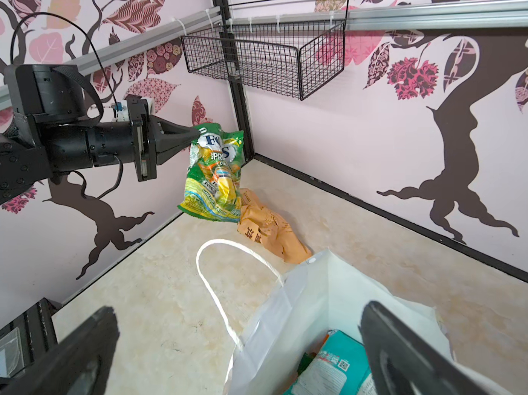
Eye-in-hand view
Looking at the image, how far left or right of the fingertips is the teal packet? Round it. Roughly 0.11 m right.
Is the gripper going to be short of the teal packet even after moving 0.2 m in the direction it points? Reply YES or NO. NO.
